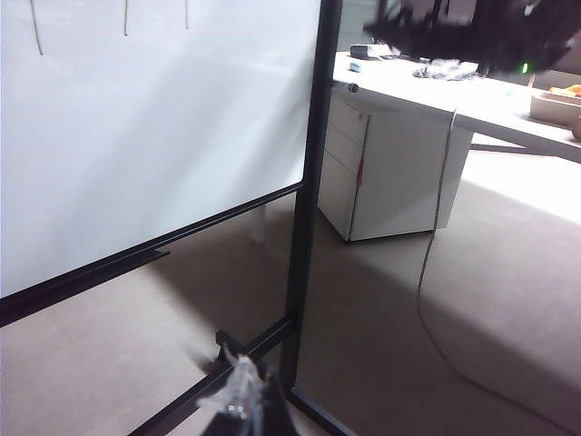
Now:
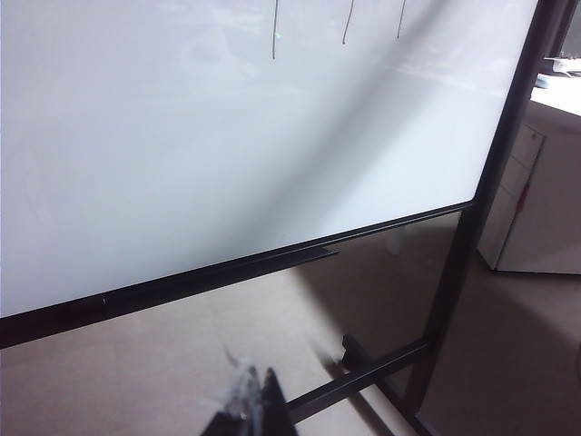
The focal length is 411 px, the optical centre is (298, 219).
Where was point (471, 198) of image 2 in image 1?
[300, 179]
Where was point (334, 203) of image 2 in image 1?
[156, 201]
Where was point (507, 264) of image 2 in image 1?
[358, 234]
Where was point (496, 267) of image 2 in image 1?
[349, 239]
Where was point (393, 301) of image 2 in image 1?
[262, 287]
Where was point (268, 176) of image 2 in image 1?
[65, 182]
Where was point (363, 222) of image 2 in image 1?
[195, 217]
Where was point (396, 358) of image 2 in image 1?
[261, 342]
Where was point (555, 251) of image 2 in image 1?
[393, 215]
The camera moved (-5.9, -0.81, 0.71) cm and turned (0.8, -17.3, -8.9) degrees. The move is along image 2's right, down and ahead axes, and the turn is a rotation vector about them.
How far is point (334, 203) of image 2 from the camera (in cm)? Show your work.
In image 1: (156, 201)
Lens distortion: small
With the camera's turn undone = (156, 201) rotated by (-0.8, 17.3, 8.9) degrees = (289, 196)
Shift in x = 289 - 334 = -45 px
Pixels from centre = 289 - 298 = -9 px
Depth = (focal length * move right - pixels from centre * move ahead) / shift = (411 * (-5.9) - (-9) * 0.71) / (-45) = (-2424.9 - (-6.39)) / (-45) = -2418.51 / (-45) = 53.7 cm
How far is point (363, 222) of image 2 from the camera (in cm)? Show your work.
In image 1: (195, 217)
Lens distortion: small
With the camera's turn undone = (195, 217) rotated by (-0.8, 17.3, 8.9) degrees = (322, 217)
Shift in x = 322 - 363 = -41 px
Pixels from centre = 322 - 298 = 24 px
Depth = (focal length * move right - pixels from centre * move ahead) / shift = (411 * (-5.9) - 24 * 0.71) / (-41) = (-2424.9 - 17.04) / (-41) = -2441.94 / (-41) = 59.6 cm
